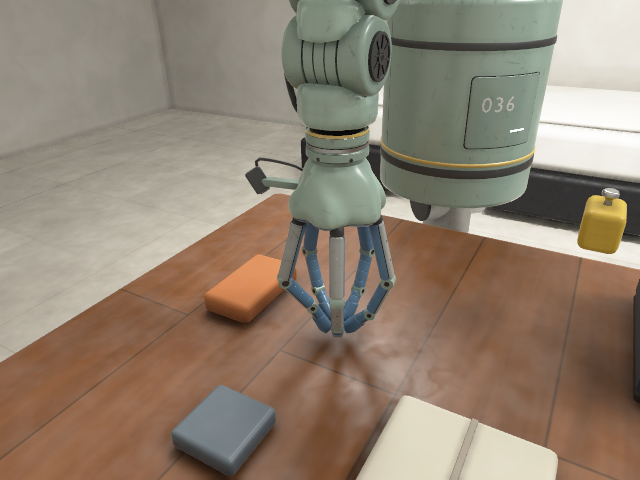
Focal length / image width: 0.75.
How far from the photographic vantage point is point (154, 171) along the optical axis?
3.562 meters

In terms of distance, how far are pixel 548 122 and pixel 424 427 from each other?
2.445m

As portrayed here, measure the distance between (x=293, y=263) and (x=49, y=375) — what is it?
11.55 inches

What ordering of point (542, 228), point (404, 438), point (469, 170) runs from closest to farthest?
1. point (404, 438)
2. point (469, 170)
3. point (542, 228)

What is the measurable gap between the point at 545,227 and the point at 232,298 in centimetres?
245.7

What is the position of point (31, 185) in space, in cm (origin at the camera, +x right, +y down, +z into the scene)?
(-200.1, -37.8, 336.4)

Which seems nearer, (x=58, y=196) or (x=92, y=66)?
(x=58, y=196)

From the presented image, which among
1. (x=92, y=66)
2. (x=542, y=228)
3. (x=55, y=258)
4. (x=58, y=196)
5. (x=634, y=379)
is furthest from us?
(x=92, y=66)

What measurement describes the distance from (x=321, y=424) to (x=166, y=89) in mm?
5317

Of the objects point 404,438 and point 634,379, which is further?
point 634,379

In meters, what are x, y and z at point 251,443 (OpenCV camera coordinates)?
(-0.060, 0.178, 0.425)

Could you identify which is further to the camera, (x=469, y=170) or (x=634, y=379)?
(x=469, y=170)

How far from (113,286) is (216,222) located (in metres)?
0.737

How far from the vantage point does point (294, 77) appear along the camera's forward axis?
1.371ft

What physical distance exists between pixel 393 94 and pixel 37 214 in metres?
2.774

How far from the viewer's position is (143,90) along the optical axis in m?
4.935

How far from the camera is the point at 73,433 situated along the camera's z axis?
1.495 ft

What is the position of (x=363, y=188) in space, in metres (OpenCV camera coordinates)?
(0.040, -0.047, 0.444)

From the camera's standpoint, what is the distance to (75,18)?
163.78 inches

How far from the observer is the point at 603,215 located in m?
0.484

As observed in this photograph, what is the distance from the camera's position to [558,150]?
2.468 meters

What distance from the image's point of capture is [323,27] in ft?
1.244

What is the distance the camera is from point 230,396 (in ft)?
1.528
